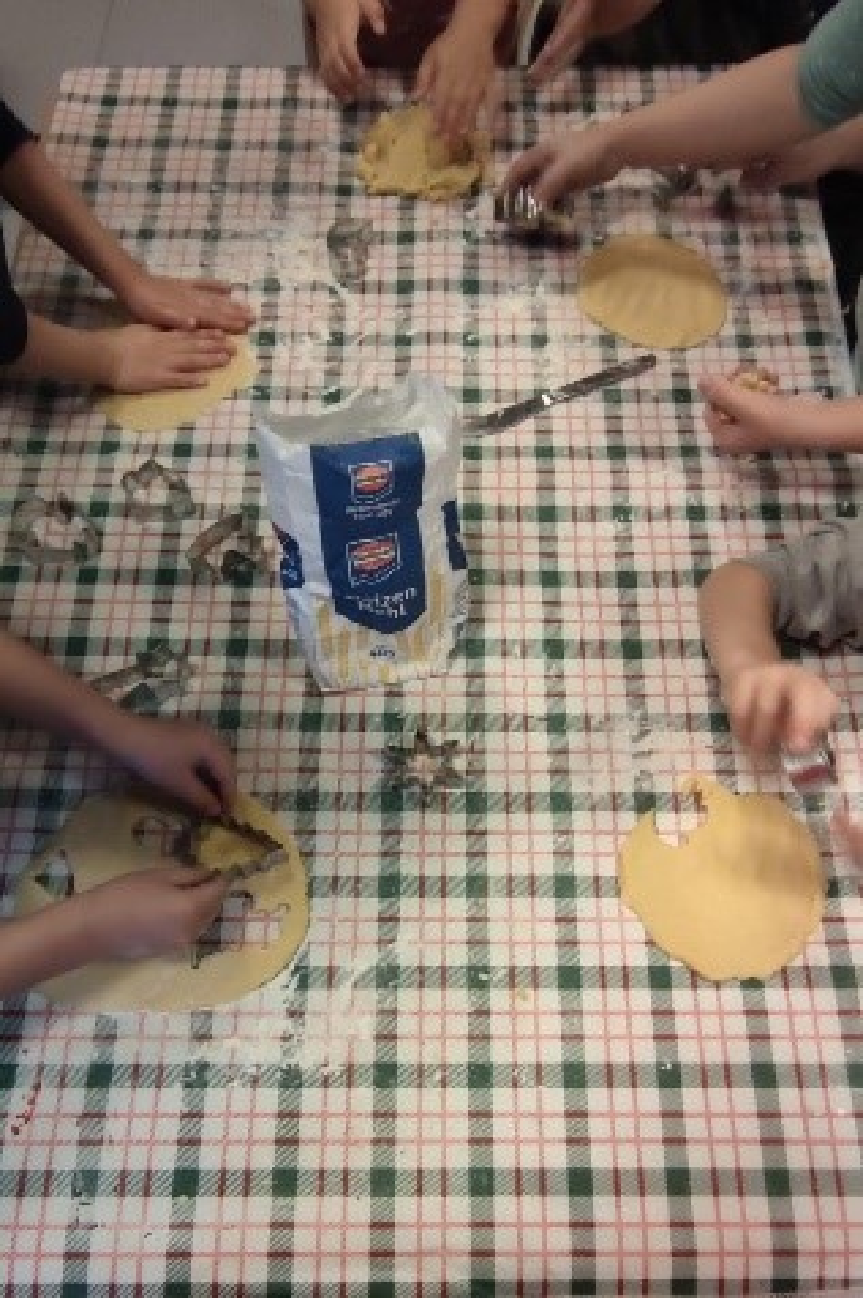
Operator: Out of the white flour bag and the metal cookie cutter at 534,213, which one is the farther away?
[A] the metal cookie cutter
[B] the white flour bag
Robot: A
Operator: What would you say the width of the white flour bag is?
[A] 0.01 m
[B] 0.10 m
[C] 0.02 m
[D] 0.05 m
Robot: B
